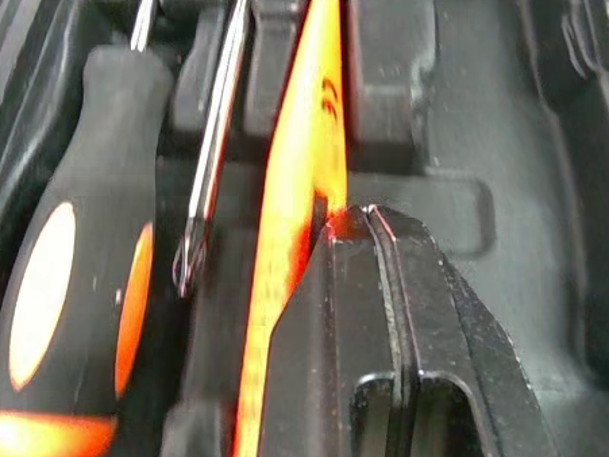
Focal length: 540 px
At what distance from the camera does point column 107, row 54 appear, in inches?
4.4 inches

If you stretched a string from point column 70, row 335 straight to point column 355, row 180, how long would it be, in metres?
0.064 metres

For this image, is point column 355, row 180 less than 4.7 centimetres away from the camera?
nope

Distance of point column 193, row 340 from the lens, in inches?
4.0 inches

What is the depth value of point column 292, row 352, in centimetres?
6.2 centimetres

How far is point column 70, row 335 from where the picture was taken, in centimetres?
8.8 centimetres

